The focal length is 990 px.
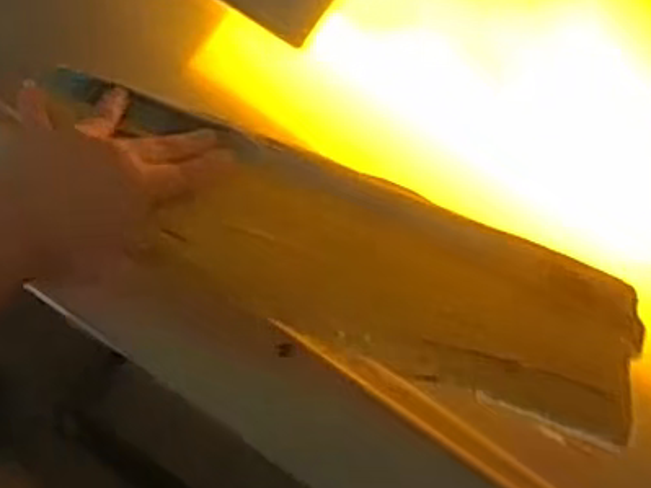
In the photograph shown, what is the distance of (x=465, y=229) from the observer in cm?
66.0

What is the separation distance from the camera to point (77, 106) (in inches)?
24.12

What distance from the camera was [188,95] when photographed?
3.149 ft

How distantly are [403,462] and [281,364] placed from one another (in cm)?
11.3

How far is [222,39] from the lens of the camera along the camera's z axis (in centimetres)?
96.2

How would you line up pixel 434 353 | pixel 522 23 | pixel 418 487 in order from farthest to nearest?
1. pixel 522 23
2. pixel 418 487
3. pixel 434 353

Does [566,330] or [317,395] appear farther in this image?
[317,395]

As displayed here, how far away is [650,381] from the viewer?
3.447 feet

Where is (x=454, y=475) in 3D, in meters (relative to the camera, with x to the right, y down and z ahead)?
(0.089, 0.161, 0.713)

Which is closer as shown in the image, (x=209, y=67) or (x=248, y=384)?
(x=248, y=384)

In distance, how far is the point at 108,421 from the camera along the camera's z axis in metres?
0.631

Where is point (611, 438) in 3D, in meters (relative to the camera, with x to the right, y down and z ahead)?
(0.164, 0.112, 0.597)

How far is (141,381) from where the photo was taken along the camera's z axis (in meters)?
0.626

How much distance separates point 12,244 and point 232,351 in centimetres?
26.6

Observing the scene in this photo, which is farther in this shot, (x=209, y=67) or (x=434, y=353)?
(x=209, y=67)

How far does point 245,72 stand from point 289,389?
1.202 feet

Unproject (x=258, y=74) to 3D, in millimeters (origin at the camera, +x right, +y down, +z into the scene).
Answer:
(-67, -170, 984)

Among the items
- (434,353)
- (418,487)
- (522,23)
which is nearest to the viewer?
(434,353)

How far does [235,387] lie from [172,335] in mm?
64

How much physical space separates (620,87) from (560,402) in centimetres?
49.5

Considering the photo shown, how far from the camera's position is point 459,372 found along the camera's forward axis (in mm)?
606

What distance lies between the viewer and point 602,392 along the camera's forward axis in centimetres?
61.2

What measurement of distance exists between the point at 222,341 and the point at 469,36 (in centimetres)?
41.1
